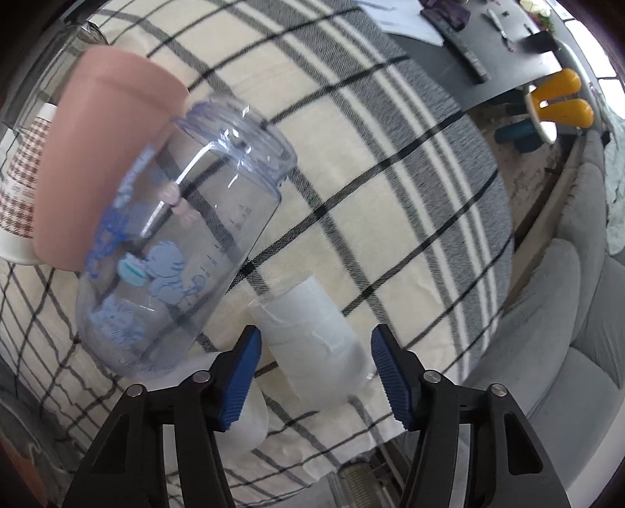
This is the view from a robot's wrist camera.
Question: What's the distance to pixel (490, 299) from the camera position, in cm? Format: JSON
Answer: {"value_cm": 18.3}

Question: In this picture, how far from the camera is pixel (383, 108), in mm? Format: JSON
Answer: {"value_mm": 129}

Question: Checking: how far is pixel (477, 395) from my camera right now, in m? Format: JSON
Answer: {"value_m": 0.064}

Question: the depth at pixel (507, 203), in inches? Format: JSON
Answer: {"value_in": 6.5}

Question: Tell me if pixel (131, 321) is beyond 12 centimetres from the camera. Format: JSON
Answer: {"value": false}

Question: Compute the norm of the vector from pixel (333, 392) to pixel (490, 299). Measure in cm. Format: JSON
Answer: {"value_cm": 17.6}

